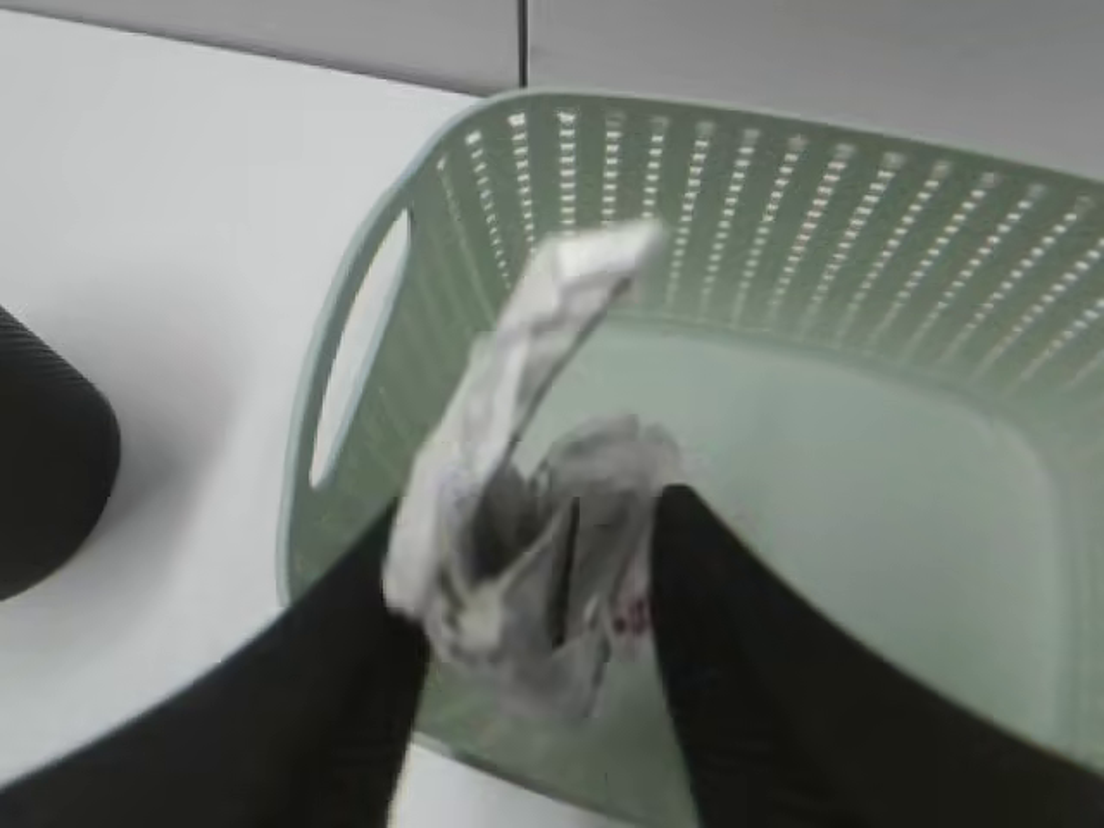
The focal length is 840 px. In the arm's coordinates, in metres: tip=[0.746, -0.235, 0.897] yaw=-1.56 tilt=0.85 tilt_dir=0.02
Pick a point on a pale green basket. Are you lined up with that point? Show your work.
Pale green basket: pixel (865, 340)
Going straight down, the gripper lands at: (543, 651)
Gap right in the image ≈ 0.094 m
Gap up in the image ≈ 0.085 m
Image right, in the arm's axes = (cos(yaw), sin(yaw)) = (cos(-1.56), sin(-1.56)) = (0.011, -1.000)
Image up, in the arm's axes = (-sin(yaw), cos(yaw)) = (1.000, 0.011)
Move = gap right * image right + gap up * image up = 0.094 * (0.011, -1.000) + 0.085 * (1.000, 0.011) = (0.086, -0.093) m
Target = tip + move = (0.746, -0.235) + (0.086, -0.093) = (0.832, -0.328) m
Length of the move = sqrt(0.086^2 + (-0.093)^2) = 0.127 m
Lined up (within 0.02 m)? 0.127 >= 0.02, so no
